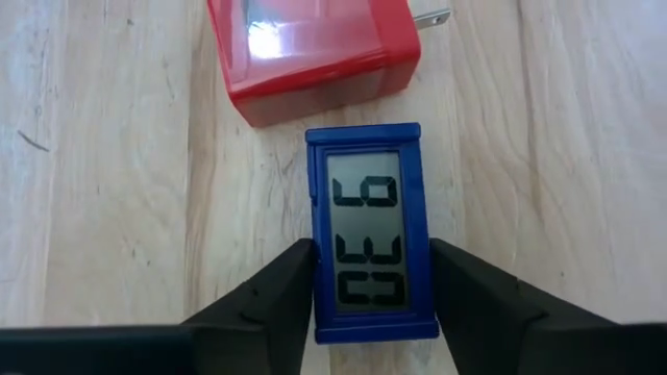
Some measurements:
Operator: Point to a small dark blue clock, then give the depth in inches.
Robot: (367, 229), 3.8 in
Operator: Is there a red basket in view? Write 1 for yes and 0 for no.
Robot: 0
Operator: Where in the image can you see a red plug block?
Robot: (312, 47)
